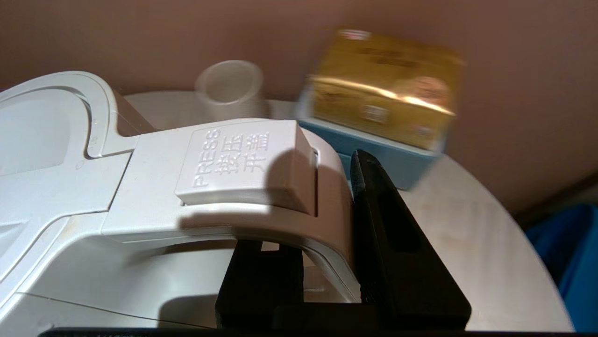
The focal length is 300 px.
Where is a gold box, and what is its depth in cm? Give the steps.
Pixel: (385, 81)
Edge pixels: (319, 66), (453, 103)
Size in pixels = sqrt((453 - 319)^2 + (103 - 66)^2) = 139 px
Real size: about 12.9 cm
Distance from the camera = focal length * real size / size in pixels = 300 * 12.9 / 139 = 27.8 cm
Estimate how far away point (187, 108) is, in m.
0.479
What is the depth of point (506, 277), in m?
0.332
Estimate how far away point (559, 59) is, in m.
0.344
